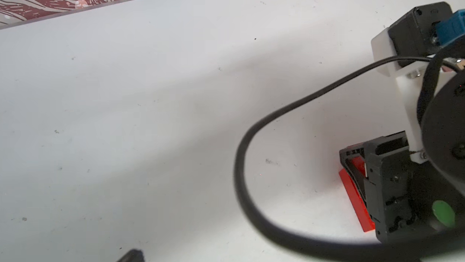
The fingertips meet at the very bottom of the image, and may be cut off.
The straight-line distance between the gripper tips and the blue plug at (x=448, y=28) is 16.2 centimeters.
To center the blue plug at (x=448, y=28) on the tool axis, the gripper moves 11.3 centimeters to the right and 6.4 centimeters up.
